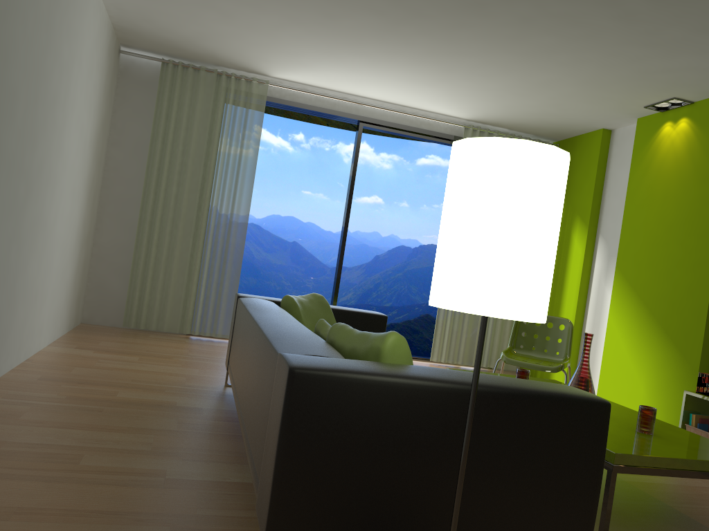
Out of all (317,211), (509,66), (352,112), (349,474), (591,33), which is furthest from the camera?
(317,211)

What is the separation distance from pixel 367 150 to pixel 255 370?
35.2 feet

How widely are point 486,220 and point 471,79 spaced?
4.20 meters

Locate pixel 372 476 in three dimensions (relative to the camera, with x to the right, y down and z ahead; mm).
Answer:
(50, 577, 1680)

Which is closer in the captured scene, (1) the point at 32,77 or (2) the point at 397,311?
(1) the point at 32,77

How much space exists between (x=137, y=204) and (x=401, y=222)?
7482 millimetres

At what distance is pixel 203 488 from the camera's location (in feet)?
7.60

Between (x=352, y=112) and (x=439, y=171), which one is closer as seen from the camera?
(x=352, y=112)

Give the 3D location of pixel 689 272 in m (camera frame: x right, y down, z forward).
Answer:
(2.60, 0.05, 4.77)

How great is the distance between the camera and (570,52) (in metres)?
4.35

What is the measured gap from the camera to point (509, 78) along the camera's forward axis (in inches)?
199

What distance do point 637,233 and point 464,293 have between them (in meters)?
4.63

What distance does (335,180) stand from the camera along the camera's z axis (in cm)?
1267

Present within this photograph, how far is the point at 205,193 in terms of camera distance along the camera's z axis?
233 inches

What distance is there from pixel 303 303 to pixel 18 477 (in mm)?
1894

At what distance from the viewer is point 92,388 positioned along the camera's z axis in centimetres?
353

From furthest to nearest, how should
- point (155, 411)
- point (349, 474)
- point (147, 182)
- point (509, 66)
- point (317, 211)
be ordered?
point (317, 211) → point (147, 182) → point (509, 66) → point (155, 411) → point (349, 474)

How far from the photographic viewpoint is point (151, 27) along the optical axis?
510cm

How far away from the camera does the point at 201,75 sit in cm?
586

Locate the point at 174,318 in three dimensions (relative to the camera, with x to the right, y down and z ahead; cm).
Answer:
(-173, 51, 590)

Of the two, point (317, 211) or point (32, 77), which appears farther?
point (317, 211)

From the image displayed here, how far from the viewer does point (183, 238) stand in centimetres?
590

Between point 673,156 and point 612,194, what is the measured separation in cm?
90
